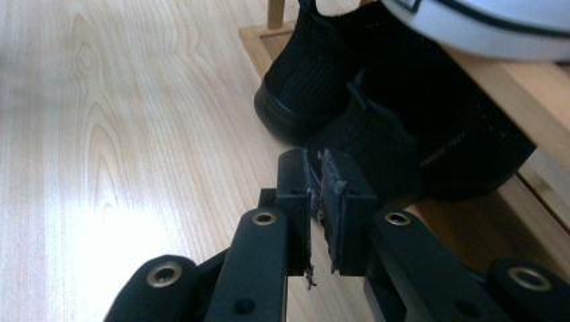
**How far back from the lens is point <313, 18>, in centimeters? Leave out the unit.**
20

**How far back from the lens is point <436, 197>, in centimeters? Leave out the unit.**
27

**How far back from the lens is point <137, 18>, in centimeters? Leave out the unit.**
37

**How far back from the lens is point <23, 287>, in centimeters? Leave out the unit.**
21

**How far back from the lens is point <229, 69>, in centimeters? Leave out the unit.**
34

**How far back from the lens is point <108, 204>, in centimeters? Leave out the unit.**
25

